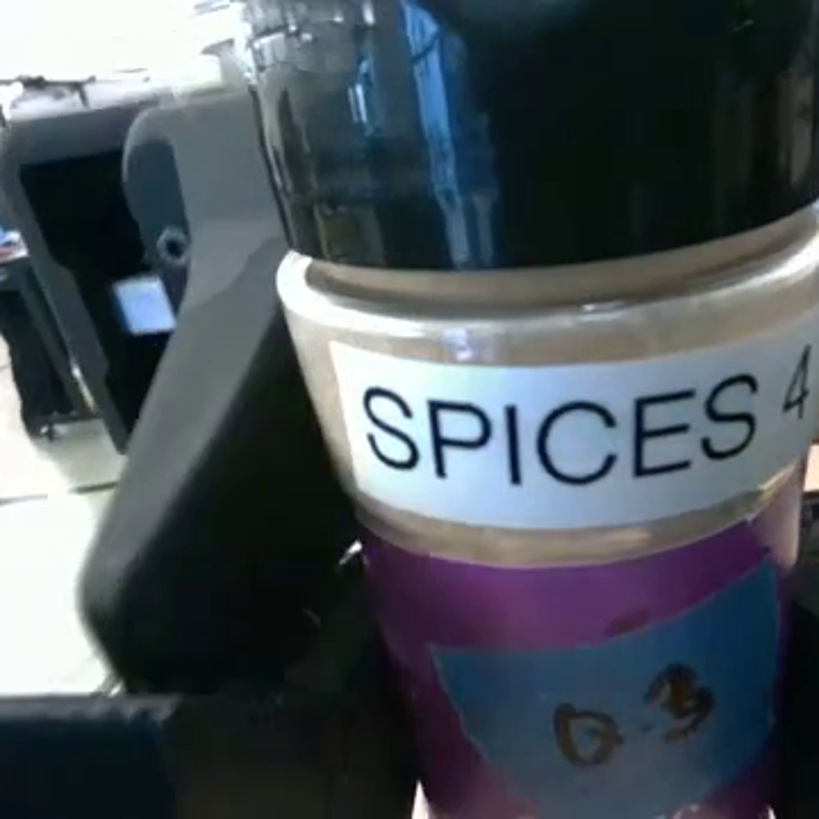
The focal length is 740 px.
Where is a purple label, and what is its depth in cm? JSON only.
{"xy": [590, 672], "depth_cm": 6.2}
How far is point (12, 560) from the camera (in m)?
2.778
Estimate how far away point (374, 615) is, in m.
0.074
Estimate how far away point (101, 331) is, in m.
0.124
